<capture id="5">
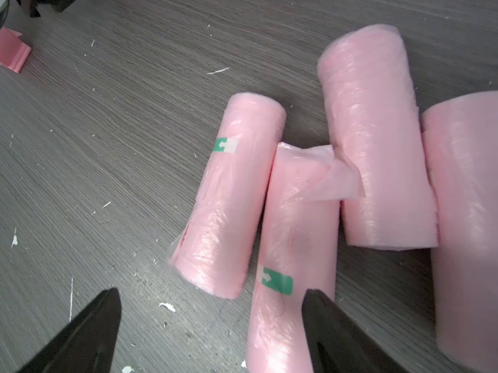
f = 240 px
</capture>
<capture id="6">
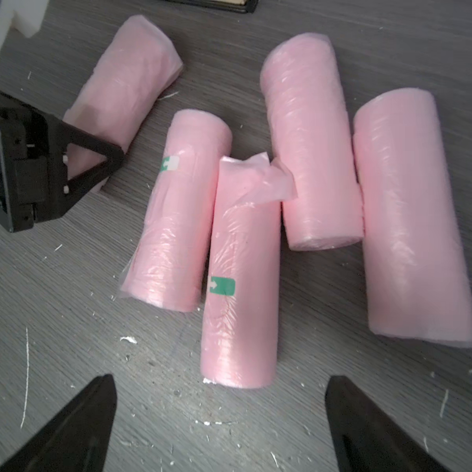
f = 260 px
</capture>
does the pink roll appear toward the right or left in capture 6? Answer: Right
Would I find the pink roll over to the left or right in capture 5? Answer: Right
